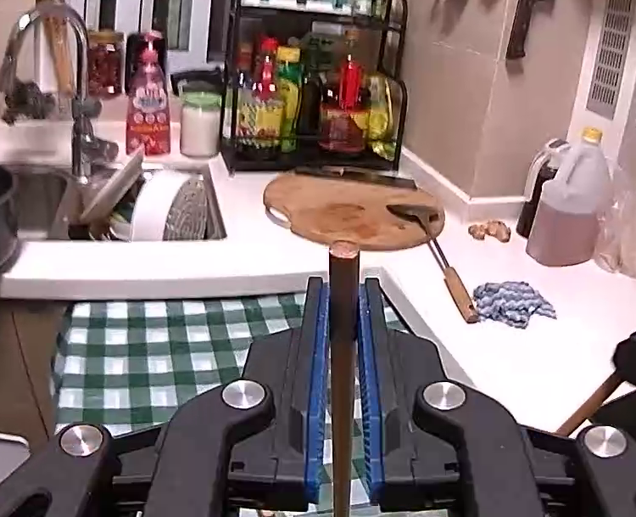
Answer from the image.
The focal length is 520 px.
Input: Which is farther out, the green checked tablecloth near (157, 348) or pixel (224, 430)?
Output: the green checked tablecloth near (157, 348)
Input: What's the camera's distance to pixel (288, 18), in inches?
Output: 42.9 in
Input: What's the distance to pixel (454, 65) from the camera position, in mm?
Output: 970 mm
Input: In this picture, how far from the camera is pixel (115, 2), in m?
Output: 1.110 m
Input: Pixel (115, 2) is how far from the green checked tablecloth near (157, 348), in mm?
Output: 906 mm
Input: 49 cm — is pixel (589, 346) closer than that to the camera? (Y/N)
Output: N
